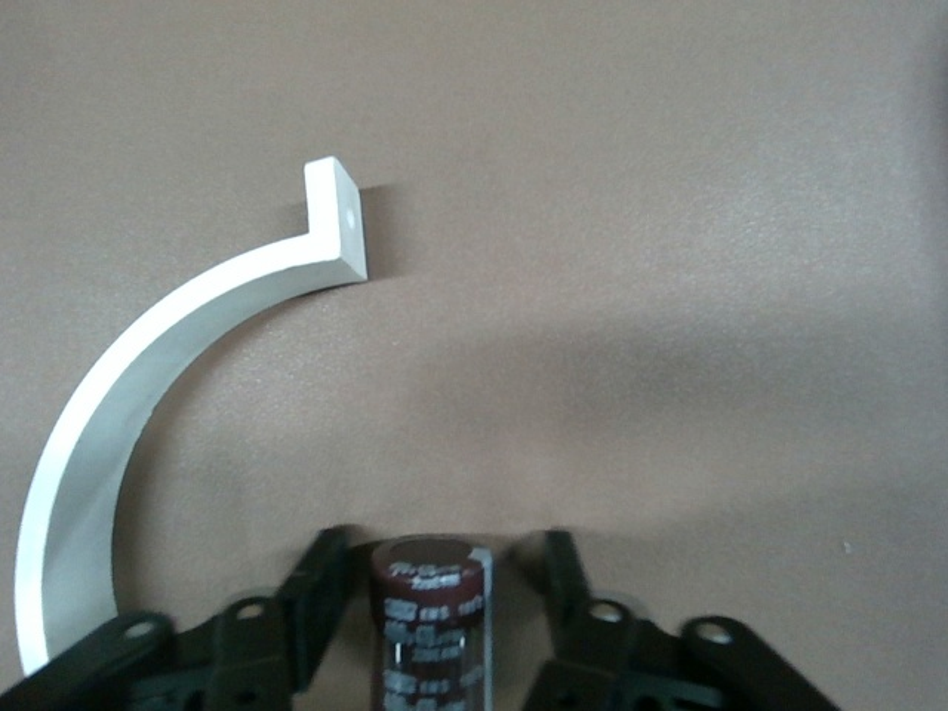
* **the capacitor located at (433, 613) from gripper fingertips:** 0.04 meters
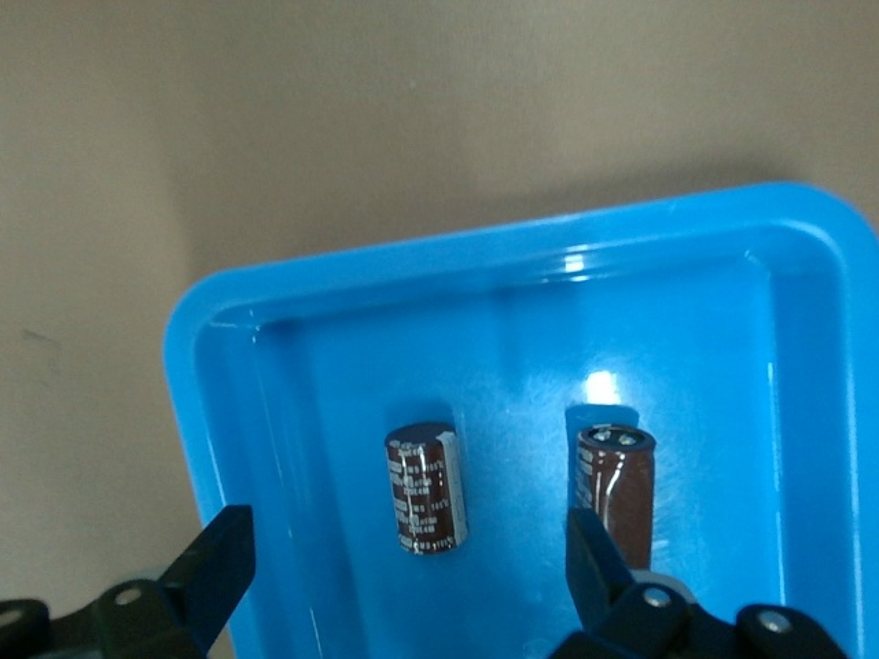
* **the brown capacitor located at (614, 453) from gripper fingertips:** 0.08 meters
